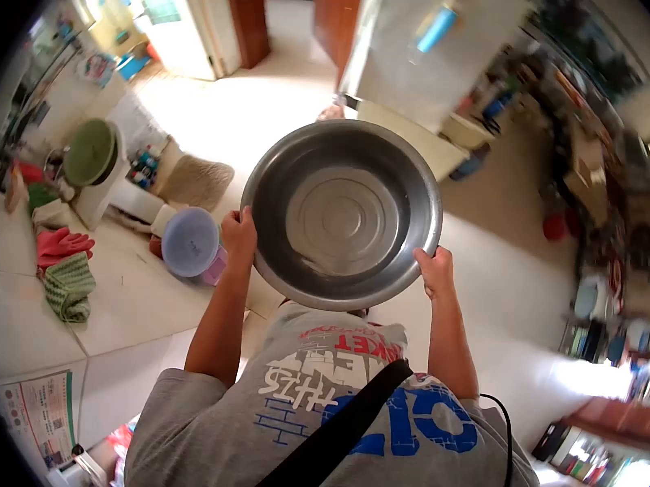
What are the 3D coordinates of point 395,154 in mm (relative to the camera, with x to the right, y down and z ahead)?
(154, -201, 519)

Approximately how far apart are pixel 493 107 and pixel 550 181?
1414 millimetres

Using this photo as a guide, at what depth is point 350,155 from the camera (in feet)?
1.76

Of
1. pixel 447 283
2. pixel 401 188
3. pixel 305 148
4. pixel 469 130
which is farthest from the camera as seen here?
pixel 469 130

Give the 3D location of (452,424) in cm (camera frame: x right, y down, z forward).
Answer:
(13.0, 19.3, 18.8)

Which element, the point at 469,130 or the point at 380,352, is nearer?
the point at 380,352

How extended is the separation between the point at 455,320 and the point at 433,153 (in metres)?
0.87

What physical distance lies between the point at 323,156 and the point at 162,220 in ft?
3.24

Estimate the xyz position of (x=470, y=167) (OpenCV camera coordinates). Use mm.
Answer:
(908, -491, 1331)

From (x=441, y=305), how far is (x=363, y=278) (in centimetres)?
20.0

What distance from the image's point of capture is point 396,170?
0.55 metres

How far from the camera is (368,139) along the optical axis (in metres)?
0.52

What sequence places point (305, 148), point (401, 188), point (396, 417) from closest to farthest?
1. point (396, 417)
2. point (305, 148)
3. point (401, 188)

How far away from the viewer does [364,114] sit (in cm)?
100.0

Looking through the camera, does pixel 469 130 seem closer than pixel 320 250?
No

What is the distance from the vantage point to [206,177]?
1.41 m

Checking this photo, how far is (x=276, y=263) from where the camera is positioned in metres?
0.60

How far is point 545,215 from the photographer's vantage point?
1.47 meters

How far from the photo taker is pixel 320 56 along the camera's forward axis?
1656 millimetres

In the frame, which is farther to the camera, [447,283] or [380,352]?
[447,283]

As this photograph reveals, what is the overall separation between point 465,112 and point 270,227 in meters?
0.85

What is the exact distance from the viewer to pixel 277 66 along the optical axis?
5.076ft

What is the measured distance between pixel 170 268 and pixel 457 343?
1.14m
